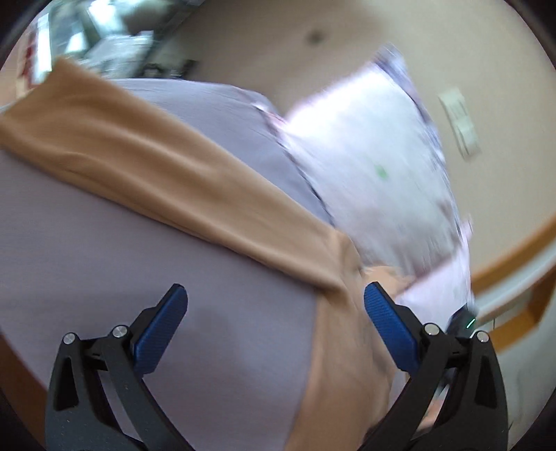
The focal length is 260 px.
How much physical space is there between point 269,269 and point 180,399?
0.172 metres

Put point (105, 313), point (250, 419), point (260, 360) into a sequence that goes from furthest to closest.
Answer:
point (260, 360)
point (250, 419)
point (105, 313)

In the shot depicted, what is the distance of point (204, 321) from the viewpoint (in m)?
0.162

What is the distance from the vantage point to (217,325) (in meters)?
0.169

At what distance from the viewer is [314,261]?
0.311m

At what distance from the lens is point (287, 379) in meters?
0.200

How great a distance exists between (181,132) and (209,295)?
0.528 feet

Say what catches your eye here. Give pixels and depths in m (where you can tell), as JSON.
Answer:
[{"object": "lavender bed sheet", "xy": [86, 263], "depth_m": 0.109}, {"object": "switch plate", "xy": [460, 121]}]

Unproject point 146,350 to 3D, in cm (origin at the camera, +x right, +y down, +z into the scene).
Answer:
(-4.3, 4.1, 6.4)

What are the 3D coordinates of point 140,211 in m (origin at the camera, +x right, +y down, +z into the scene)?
(-0.102, -0.015, 0.161)

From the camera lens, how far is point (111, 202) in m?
0.144

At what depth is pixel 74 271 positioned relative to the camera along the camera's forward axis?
100mm

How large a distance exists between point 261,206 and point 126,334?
22.4 centimetres

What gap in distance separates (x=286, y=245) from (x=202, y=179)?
0.127 meters

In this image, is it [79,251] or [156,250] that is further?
[156,250]

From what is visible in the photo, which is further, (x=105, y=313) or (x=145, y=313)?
(x=105, y=313)

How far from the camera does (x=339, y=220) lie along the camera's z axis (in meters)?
0.496

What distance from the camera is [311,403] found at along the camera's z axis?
20.5cm
